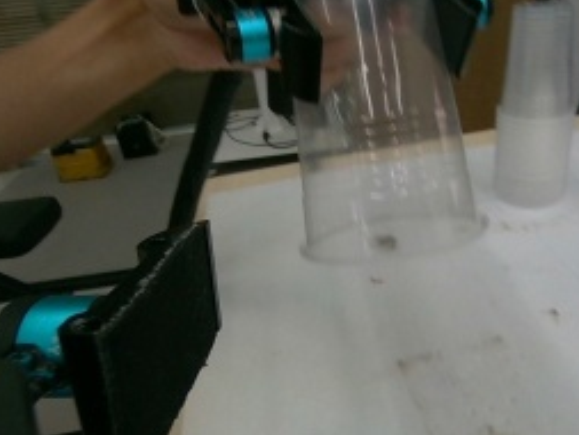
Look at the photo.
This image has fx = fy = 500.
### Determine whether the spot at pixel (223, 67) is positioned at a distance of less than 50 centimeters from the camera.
yes

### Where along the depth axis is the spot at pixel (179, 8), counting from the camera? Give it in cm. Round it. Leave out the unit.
18

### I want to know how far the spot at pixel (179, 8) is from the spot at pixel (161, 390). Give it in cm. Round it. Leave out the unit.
14

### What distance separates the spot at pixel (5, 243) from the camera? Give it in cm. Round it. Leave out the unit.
49

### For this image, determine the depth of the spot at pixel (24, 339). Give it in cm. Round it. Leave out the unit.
8

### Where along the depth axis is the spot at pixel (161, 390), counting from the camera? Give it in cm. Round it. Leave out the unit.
7

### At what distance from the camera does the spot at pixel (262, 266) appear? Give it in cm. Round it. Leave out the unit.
45

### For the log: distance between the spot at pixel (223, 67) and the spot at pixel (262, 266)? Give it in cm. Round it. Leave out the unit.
21

